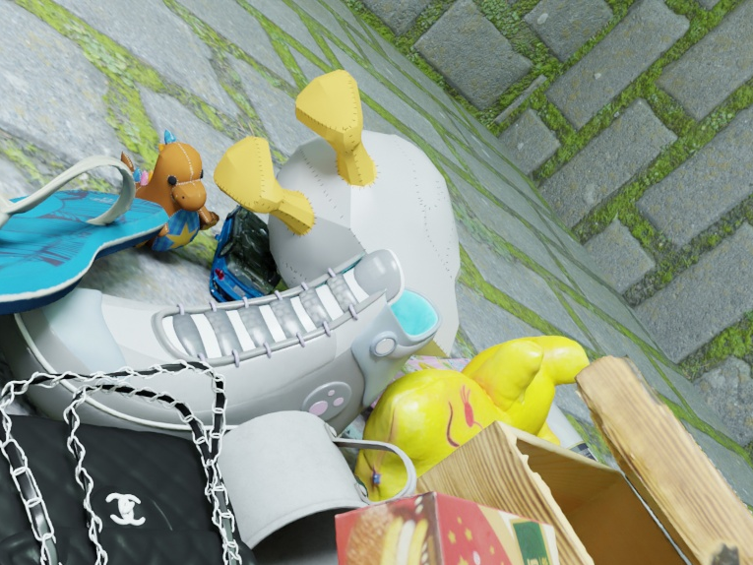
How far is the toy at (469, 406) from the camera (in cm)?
64.8
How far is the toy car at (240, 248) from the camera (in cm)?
73.2
